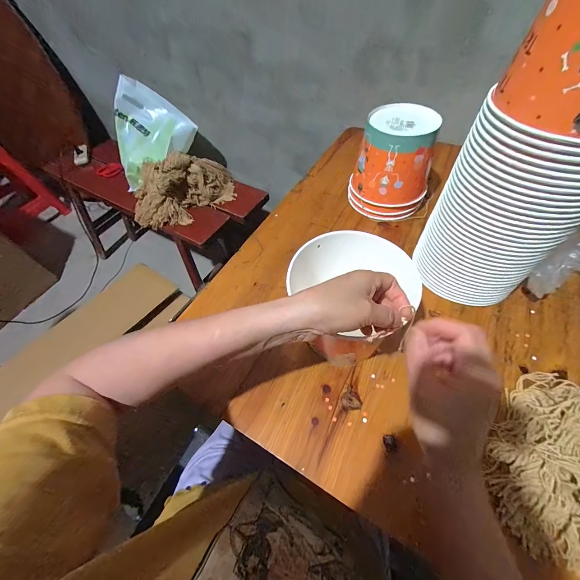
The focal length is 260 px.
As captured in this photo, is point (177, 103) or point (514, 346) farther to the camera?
point (177, 103)

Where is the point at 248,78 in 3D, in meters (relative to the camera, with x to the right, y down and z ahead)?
(-0.146, -0.740, 0.911)

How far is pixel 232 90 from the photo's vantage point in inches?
37.55

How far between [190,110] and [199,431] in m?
1.107

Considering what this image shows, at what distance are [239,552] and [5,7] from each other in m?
1.594

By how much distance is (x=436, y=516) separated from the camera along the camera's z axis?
0.951ft

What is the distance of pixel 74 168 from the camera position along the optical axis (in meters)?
1.137

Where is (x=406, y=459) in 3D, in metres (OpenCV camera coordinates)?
(0.145, 0.211, 0.330)

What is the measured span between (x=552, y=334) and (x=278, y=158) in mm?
1032

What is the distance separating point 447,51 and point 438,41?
0.029m

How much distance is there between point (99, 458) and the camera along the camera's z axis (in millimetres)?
207

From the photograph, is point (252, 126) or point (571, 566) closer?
point (571, 566)

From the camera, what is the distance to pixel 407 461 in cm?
32.9

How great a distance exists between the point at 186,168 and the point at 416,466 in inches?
38.56

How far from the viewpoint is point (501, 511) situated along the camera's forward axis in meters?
0.290

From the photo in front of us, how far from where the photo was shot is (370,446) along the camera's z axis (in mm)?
342

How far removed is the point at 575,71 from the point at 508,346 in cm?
34.0

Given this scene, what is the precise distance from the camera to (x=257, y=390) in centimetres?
39.6

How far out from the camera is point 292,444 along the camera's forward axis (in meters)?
0.352

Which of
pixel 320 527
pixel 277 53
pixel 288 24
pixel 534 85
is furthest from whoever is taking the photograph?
pixel 277 53

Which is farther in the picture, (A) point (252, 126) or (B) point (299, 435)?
(A) point (252, 126)

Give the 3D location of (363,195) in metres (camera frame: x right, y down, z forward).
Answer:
(0.156, -0.203, 0.557)

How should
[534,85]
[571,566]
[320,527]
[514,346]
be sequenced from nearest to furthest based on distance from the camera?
[534,85] < [571,566] < [320,527] < [514,346]
